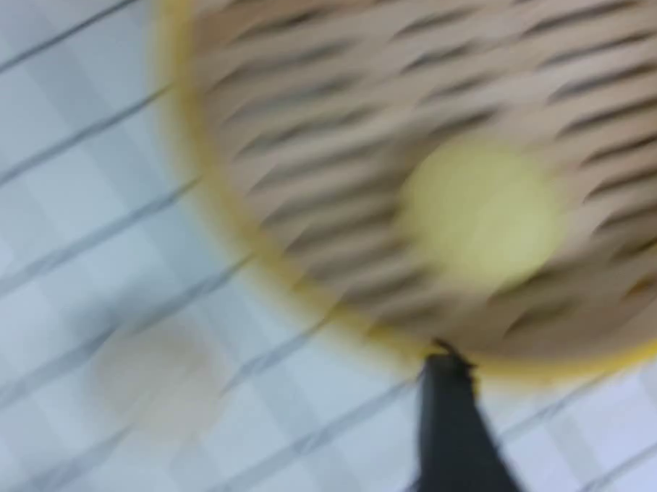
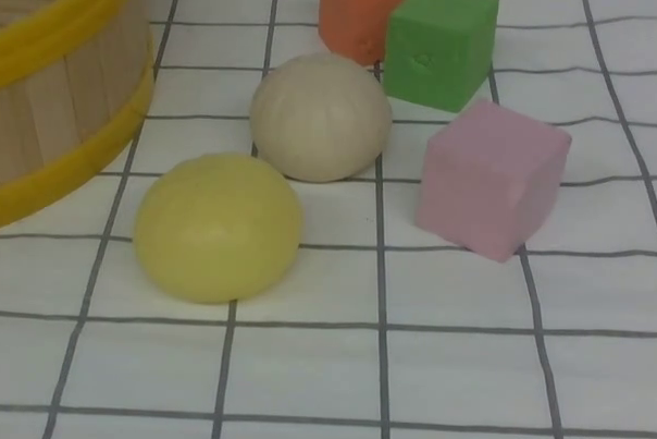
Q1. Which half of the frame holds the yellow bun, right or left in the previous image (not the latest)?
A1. right

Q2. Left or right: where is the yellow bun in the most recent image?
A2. left

